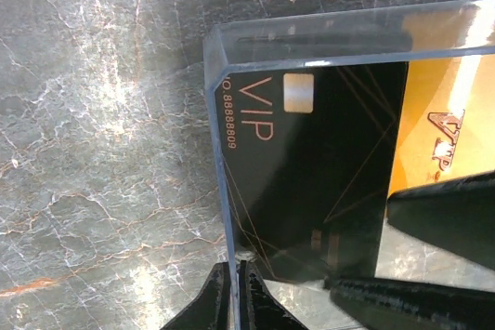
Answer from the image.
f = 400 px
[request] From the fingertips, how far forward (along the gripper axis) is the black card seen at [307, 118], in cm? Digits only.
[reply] 2.3
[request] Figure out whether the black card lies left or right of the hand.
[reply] right
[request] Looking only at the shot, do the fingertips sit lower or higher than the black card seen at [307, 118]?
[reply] lower
